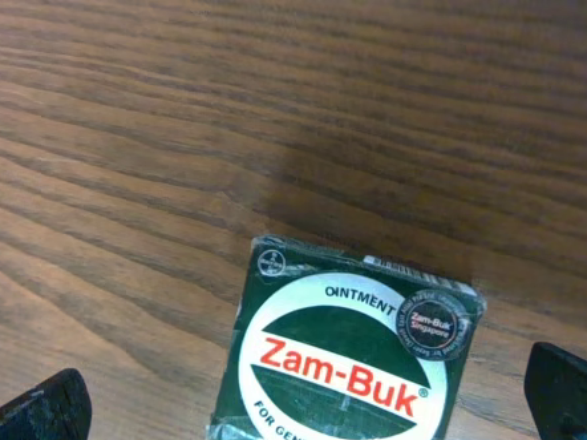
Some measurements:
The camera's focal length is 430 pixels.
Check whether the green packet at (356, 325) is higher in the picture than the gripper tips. yep
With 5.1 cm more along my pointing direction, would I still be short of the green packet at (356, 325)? nope
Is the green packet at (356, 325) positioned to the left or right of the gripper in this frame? right
